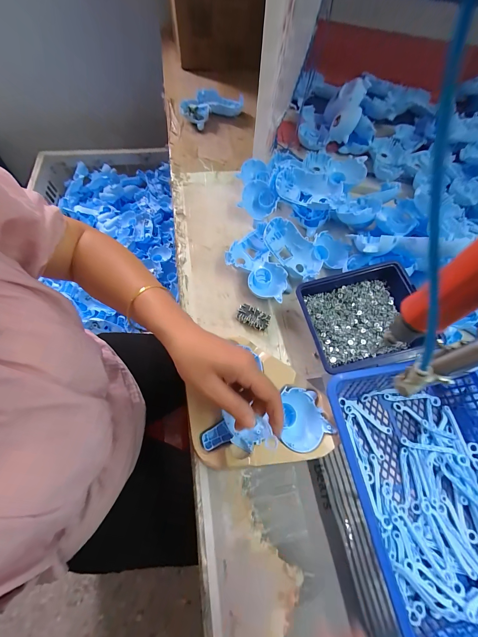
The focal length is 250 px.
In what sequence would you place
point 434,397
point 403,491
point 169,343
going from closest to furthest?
point 169,343 < point 403,491 < point 434,397

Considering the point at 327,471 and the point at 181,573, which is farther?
the point at 181,573

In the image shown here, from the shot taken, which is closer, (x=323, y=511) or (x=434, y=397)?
(x=323, y=511)

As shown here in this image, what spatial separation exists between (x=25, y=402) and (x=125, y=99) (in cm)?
138.8

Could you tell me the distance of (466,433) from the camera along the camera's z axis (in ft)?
1.15

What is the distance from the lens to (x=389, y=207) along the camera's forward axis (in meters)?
0.49

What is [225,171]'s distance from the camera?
57.6 cm

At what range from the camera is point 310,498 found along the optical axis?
31.8 centimetres

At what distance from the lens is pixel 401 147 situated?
56.8 centimetres

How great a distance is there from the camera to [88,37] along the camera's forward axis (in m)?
0.99

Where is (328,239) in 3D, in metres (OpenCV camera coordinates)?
(0.169, -0.148, 0.479)

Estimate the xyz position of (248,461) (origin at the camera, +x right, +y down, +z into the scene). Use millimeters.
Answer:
(11, 161, 285)

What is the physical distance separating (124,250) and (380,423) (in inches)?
16.82

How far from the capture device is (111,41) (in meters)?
0.93

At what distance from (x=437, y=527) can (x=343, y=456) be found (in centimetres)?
12.5

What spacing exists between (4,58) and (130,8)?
899 mm

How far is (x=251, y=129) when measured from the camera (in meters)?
0.66

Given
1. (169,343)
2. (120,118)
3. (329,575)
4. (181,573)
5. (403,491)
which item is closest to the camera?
(169,343)

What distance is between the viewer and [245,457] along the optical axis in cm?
28.6

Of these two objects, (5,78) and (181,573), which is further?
(5,78)

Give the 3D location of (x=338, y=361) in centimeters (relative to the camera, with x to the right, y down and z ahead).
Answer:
(14.0, 6.1, 35.8)

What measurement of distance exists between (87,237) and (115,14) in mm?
1064

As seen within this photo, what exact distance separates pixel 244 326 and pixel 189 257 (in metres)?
0.17
